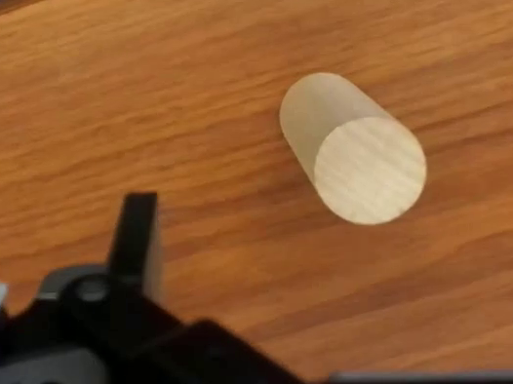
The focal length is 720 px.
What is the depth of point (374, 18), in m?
0.258
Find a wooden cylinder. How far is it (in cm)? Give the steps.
Pixel: (358, 150)
Edges: (316, 188), (382, 109)
Size in the image = √((382 - 316)² + (188 - 109)²) = 103 px
Actual size ≈ 3.0 cm
Distance = focal length · actual size / size in the image = 720 · 3.0 / 103 = 21.0 cm
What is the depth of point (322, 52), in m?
0.260
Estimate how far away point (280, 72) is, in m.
0.262
